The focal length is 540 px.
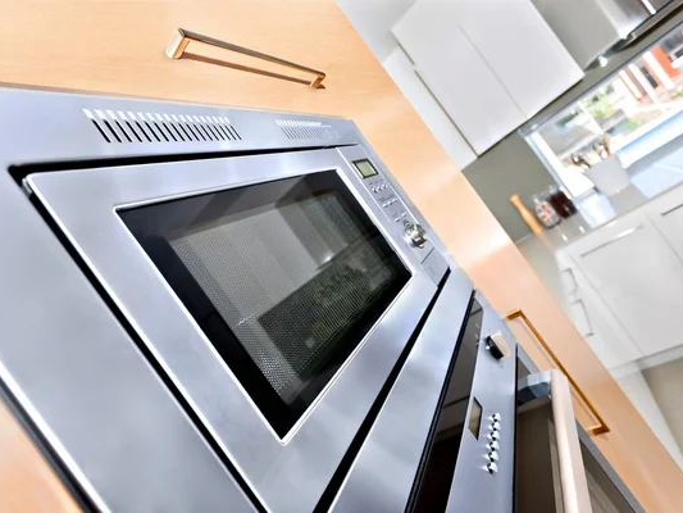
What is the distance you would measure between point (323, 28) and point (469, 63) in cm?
208

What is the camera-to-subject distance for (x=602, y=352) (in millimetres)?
2559

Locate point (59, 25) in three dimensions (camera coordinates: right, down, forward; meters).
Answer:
(-0.25, -0.21, 0.49)

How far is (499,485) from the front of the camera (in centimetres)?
66

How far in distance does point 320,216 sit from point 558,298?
253 centimetres

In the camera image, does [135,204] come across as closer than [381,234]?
Yes

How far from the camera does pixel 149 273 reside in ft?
1.24

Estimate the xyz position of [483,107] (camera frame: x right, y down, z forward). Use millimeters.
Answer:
(774, -811, 2914)

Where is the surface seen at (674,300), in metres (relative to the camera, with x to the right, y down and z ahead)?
(1.43, 0.19, 2.28)

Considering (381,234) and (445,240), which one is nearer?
(381,234)

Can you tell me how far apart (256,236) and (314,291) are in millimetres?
93

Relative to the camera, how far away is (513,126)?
2876 millimetres

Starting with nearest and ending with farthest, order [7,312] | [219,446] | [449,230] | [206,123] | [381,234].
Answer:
[7,312]
[219,446]
[206,123]
[381,234]
[449,230]

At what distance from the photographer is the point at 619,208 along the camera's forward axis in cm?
258

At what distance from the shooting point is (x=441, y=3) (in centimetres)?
283

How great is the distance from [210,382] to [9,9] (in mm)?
350

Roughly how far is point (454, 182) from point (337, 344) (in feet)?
2.77

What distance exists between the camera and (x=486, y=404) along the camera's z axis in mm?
777

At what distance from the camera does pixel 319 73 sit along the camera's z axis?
36.0 inches

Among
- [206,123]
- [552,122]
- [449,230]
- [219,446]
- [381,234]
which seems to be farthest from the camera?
[552,122]

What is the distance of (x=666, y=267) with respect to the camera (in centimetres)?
228

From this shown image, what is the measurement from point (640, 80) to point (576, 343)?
6.34ft

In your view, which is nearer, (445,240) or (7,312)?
(7,312)
